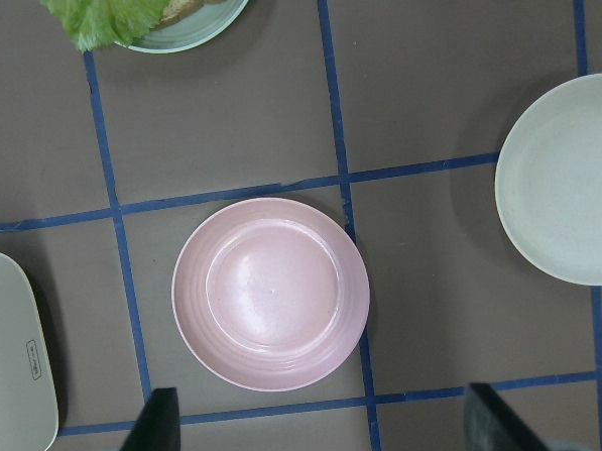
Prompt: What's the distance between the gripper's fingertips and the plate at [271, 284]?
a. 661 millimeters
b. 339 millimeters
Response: b

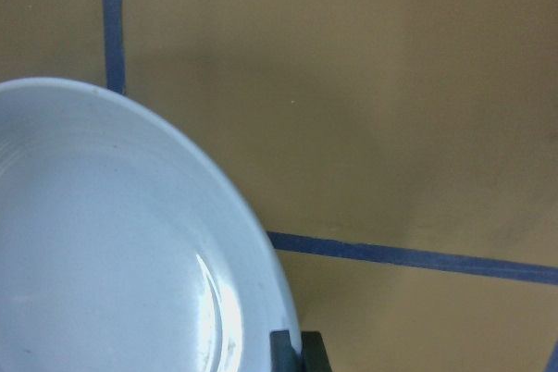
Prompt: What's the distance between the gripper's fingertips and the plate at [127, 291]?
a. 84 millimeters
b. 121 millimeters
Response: a

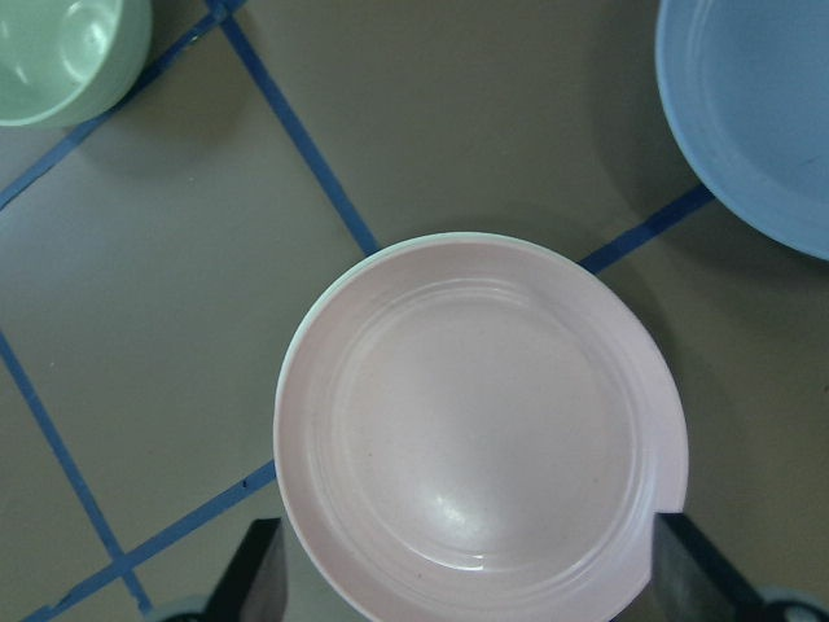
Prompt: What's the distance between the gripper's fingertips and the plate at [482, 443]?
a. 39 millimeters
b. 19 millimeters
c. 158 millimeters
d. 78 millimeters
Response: c

